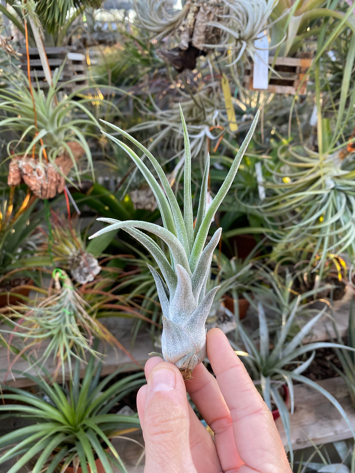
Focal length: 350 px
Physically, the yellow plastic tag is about 3.9 inches in length.
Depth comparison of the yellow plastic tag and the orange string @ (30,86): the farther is the yellow plastic tag.
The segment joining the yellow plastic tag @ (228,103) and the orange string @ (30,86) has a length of 12.3 inches.
